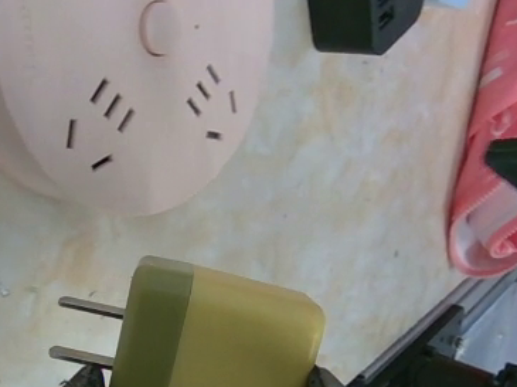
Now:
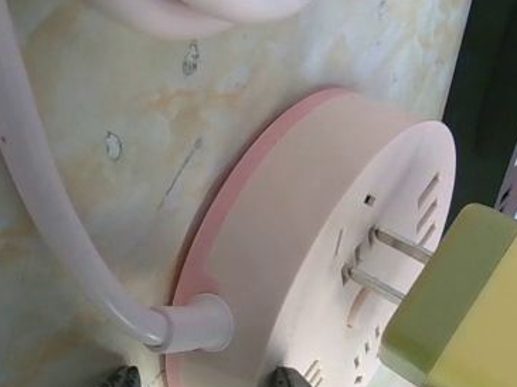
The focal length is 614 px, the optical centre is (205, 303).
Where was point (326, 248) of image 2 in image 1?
out of view
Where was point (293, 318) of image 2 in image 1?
[22, 8]
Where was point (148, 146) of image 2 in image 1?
out of view
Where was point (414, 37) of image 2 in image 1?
out of view
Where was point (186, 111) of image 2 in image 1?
out of view
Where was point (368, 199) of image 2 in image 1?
out of view
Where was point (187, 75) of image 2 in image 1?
out of view
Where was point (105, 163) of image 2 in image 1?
out of view
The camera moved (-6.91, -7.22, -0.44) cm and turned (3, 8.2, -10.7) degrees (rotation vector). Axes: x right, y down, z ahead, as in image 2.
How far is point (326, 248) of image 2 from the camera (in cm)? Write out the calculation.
Match in image 1: out of view, so can't triangulate
Depth ~ 13.7 cm
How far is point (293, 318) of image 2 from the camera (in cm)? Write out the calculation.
Match in image 1: (22, 8)
Lens distortion: small
Corrected for the turn = (22, 8) rotated by (-3, -8.2, 10.7) degrees = (-14, -4)
Shift in y = -4 - 318 = -322 px
Pixels from centre = -4 - 303 = -307 px
Depth = (focal length * move down - pixels from centre * move ahead) / shift = (614 * (-7.22) - (-307) * (-0.44)) / (-322) = (-4433.08 - 135.08) / (-322) = -4568.16 / (-322) = 14.2 cm
